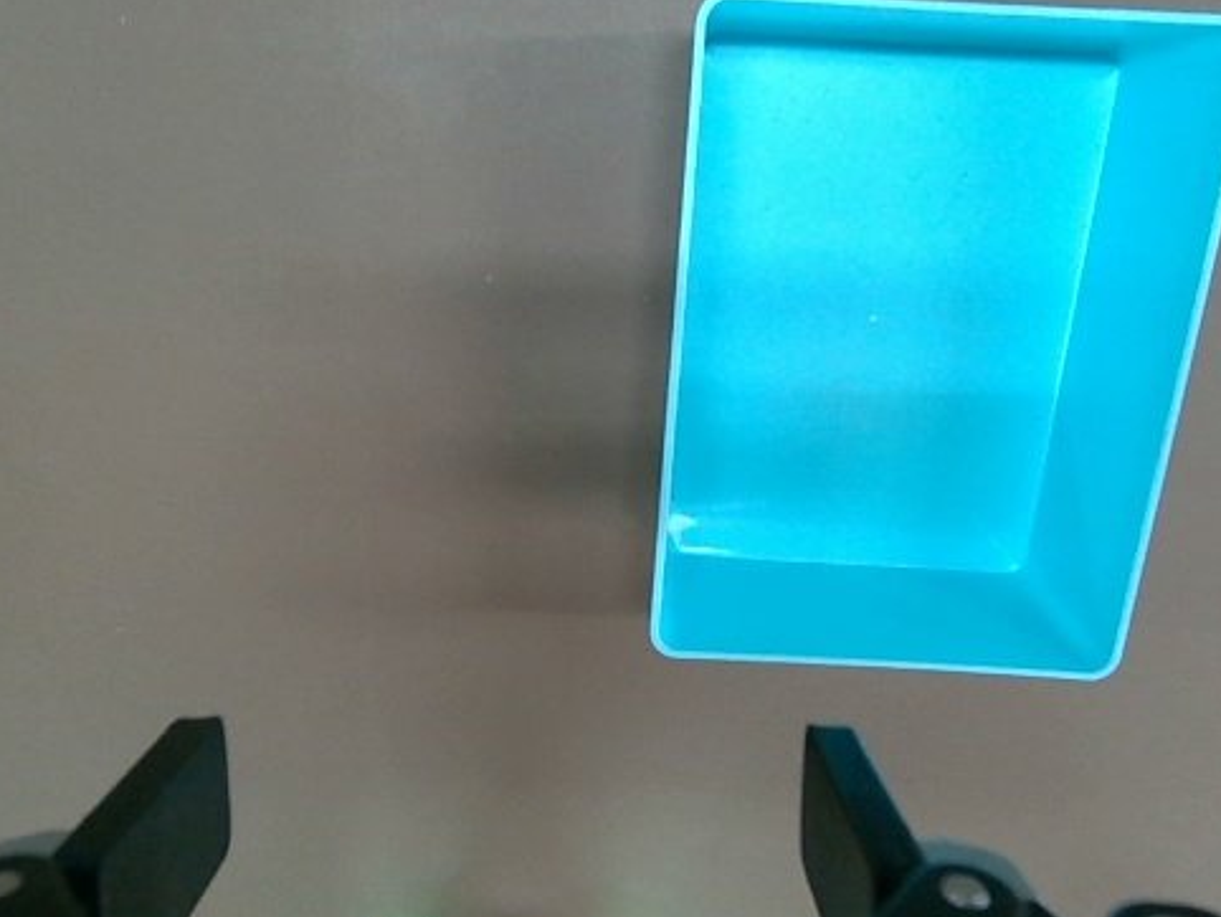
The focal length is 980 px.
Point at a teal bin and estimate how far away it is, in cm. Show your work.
Pixel: (956, 201)
Endpoints: (676, 315), (1192, 354)
Size in the image = √((1192 - 676)² + (354 - 315)²) = 517 px
True size ≈ 25.2 cm
Depth = focal length × true size / size in the image = 980 × 25.2 / 517 = 47.8 cm
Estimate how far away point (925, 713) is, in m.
0.616
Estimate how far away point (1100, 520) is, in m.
0.511
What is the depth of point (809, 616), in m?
0.532
